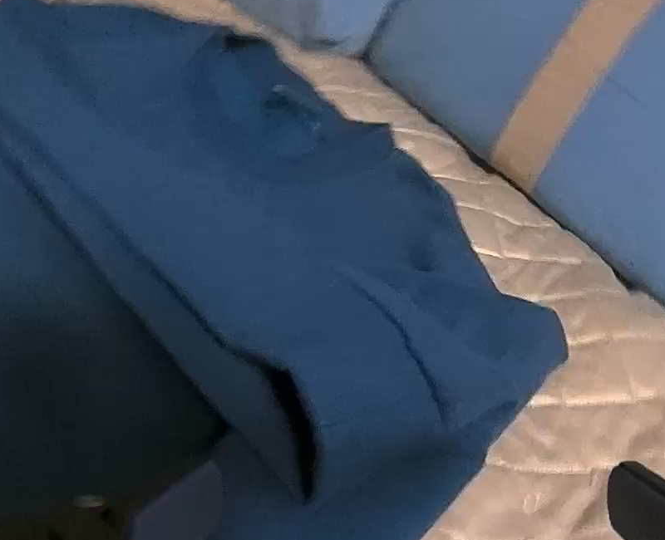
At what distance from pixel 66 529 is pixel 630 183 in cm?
42.0

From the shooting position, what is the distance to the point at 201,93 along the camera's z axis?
16.64 inches

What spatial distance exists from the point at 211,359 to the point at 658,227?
33.2 cm

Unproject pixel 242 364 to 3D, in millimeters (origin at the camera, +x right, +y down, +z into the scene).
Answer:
(-32, 33, 214)

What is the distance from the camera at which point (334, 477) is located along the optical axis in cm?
19.9

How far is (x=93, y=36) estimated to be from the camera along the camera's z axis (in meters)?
0.43

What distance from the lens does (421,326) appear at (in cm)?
23.2

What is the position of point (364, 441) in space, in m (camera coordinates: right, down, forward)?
(0.010, 0.058, 0.203)

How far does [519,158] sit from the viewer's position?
45.5cm

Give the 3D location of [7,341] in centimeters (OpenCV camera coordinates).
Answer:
(-12.8, 2.5, 21.6)

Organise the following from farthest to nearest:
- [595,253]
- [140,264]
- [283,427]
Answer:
[595,253] → [140,264] → [283,427]

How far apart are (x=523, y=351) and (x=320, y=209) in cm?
15.1

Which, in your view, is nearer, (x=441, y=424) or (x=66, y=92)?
(x=441, y=424)

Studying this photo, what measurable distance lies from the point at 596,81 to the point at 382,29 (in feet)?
0.67

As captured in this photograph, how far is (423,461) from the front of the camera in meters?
0.23

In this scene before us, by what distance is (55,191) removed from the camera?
0.910 ft

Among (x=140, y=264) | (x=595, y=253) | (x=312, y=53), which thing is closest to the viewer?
(x=140, y=264)

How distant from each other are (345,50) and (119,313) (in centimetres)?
38.9

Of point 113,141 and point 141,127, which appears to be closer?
point 113,141

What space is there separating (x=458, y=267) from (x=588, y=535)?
0.565ft

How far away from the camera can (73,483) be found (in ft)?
0.61

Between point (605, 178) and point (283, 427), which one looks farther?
point (605, 178)

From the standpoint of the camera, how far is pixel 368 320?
0.23m
